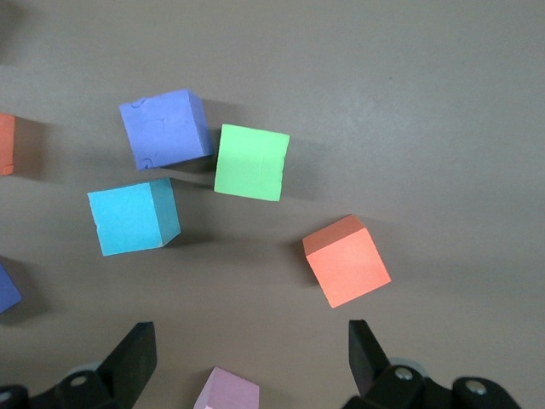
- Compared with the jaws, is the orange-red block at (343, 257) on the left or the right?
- Right
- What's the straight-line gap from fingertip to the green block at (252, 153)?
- Approximately 16.2 centimeters
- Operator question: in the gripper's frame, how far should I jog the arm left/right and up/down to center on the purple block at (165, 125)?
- Left by 8.2 centimeters; up by 11.4 centimeters
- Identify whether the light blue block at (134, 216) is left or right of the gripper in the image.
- Left
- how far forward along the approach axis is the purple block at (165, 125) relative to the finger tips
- Approximately 13.6 centimeters
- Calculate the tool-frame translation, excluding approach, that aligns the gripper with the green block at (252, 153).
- Left by 0.7 centimeters; up by 9.0 centimeters
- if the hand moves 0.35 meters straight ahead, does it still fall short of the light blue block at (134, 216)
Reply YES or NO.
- NO
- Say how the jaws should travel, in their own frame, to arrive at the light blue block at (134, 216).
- Left by 11.5 centimeters; up by 3.4 centimeters; forward by 14.1 centimeters
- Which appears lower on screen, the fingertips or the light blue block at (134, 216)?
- The fingertips
